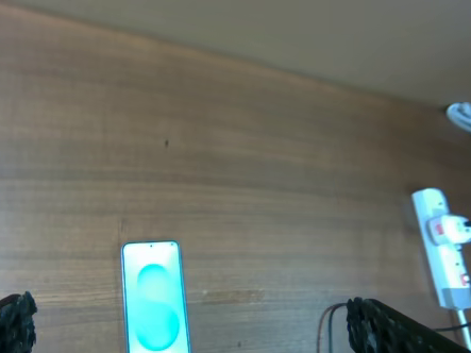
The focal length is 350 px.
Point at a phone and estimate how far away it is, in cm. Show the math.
Position in the image: (155, 306)
Edge pixels: (124, 312), (186, 307)
Size in pixels = sqrt((186 - 124)^2 + (312 - 307)^2) = 62 px
Real size: about 7.0 cm
Distance = focal length * real size / size in pixels = 350 * 7.0 / 62 = 39.5 cm
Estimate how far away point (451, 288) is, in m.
0.552
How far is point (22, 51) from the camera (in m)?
0.436
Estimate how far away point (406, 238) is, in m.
0.583
